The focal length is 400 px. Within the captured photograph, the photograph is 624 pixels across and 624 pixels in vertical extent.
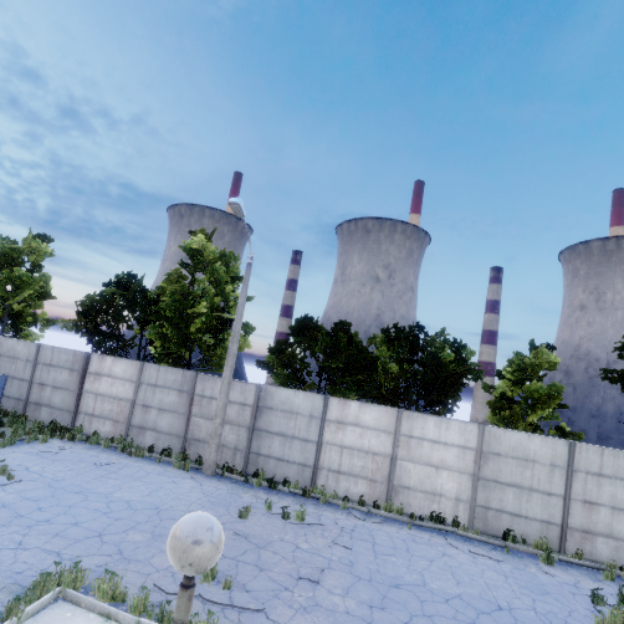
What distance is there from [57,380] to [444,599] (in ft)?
60.2

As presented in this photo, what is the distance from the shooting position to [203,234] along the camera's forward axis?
21483mm

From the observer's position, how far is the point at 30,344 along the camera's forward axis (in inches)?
763

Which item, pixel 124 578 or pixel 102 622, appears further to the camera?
pixel 124 578

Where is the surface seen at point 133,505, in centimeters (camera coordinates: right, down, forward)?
(-504, 549, 1096)

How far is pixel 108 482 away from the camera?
40.6ft

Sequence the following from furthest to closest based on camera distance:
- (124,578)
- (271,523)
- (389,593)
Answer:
(271,523), (389,593), (124,578)

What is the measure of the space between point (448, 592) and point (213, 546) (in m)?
9.56

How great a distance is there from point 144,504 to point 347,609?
21.4ft

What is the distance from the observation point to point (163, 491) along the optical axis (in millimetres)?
12471

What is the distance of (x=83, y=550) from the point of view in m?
8.15

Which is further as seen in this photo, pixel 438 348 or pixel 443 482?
pixel 438 348

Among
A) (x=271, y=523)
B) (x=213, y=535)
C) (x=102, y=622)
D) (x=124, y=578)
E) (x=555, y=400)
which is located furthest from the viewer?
(x=555, y=400)

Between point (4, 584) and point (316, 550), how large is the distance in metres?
6.66

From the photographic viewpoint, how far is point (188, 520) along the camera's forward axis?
7.20ft

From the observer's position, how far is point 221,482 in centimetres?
1446

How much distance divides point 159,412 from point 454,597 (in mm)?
13234

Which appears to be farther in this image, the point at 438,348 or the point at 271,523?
the point at 438,348

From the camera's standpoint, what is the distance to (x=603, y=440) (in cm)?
7304

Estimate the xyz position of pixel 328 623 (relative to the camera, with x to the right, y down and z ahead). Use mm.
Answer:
(301, 5760, 7168)

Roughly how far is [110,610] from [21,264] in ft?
79.3

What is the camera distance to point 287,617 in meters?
7.13

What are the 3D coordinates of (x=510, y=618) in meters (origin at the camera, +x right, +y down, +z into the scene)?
(4.28, 6.66, 8.51)
